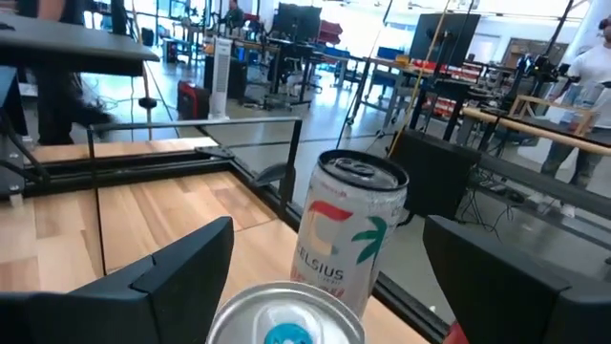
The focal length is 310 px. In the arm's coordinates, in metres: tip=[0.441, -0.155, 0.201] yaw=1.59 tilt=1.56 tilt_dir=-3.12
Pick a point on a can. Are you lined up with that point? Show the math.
Can: at (357, 192)
Spot straight below the gripper: (317, 292)
Offset right in the picture ~ 0.020 m
Offset up in the picture ~ 0.056 m
Picture right, in the arm's axes = (cos(yaw), sin(yaw)) = (cos(1.59), sin(1.59)) = (-0.019, 1.000)
Picture up, in the arm's axes = (-sin(yaw), cos(yaw)) = (-1.000, -0.019)
Move = offset right * picture right + offset up * picture up = 0.020 * (-0.019, 1.000) + 0.056 * (-1.000, -0.019) = (-0.056, 0.019) m
Target = tip + move = (0.441, -0.155) + (-0.056, 0.019) = (0.385, -0.136) m
Length of the move = sqrt((-0.056)**2 + 0.019**2) = 0.059 m
Lined up (within 0.02 m)? 0.059 >= 0.02, so no
